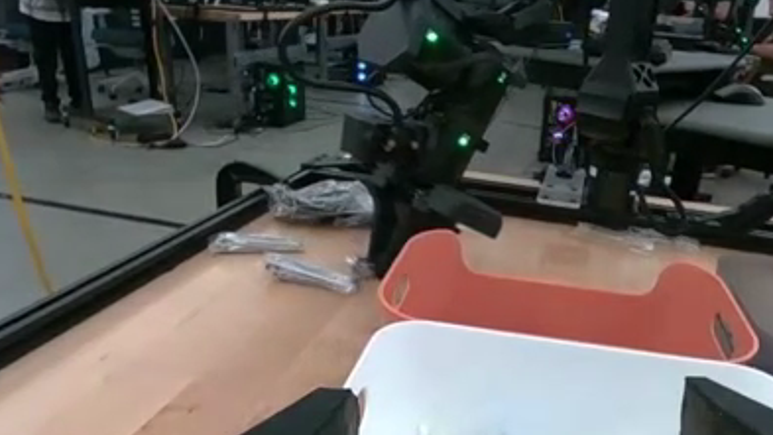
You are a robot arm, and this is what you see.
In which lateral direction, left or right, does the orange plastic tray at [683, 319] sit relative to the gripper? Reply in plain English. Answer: Relative to my fingers, the orange plastic tray at [683, 319] is on my right.
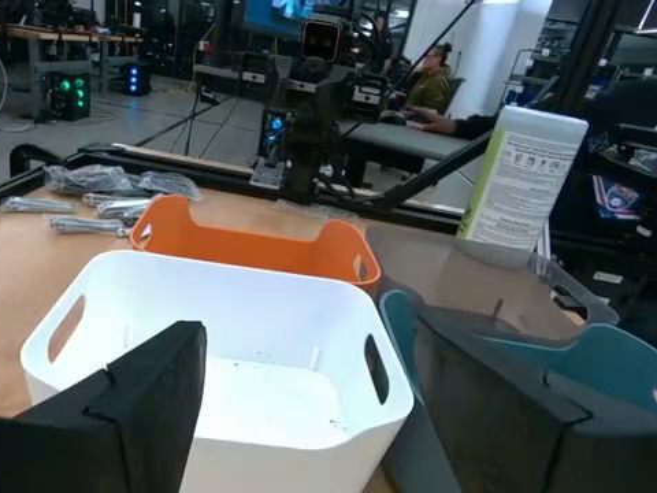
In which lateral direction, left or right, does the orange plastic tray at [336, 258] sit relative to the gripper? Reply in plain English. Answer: Relative to my fingers, the orange plastic tray at [336, 258] is on my right.
